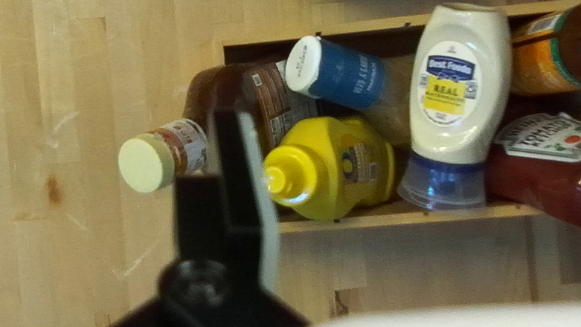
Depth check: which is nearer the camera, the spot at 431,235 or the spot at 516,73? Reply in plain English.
The spot at 516,73.
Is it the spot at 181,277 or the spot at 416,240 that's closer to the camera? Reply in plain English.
Should be the spot at 181,277.
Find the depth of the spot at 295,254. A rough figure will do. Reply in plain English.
It's 0.65 metres away.
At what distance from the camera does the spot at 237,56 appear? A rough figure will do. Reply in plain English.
Maybe 0.58 metres.
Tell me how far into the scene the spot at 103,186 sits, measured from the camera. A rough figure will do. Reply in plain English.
It's about 0.61 metres away.
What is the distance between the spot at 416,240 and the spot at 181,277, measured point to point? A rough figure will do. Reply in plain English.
Straight line: 0.58 metres.
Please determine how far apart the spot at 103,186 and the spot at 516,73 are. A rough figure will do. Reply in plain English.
About 0.31 metres.
